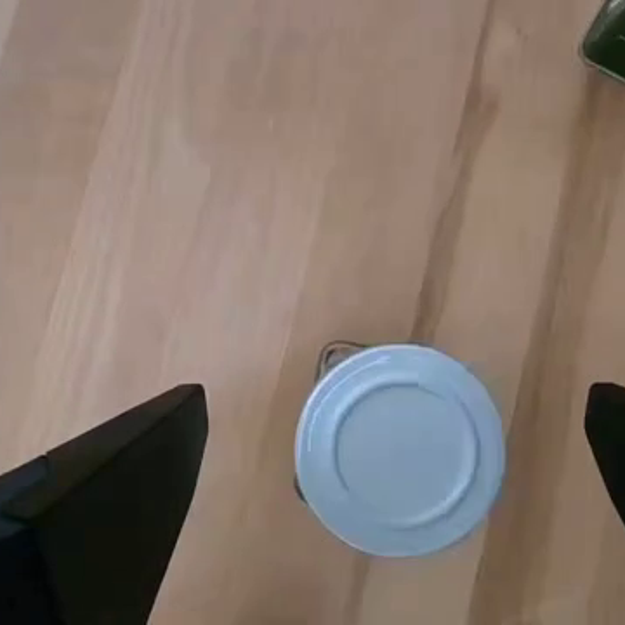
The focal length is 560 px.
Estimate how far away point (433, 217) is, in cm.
22.9
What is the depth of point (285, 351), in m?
0.223
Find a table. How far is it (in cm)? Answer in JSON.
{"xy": [42, 261], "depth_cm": 22.1}
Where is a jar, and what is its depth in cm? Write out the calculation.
Location: (403, 450)
Opposite edges: (399, 344), (399, 556)
Span in pixels = 556 - 344 = 212 px
Physical span ≈ 4.3 cm
Distance = focal length · physical span / span in pixels = 560 · 4.3 / 212 = 11.4 cm
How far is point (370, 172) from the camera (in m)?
0.229
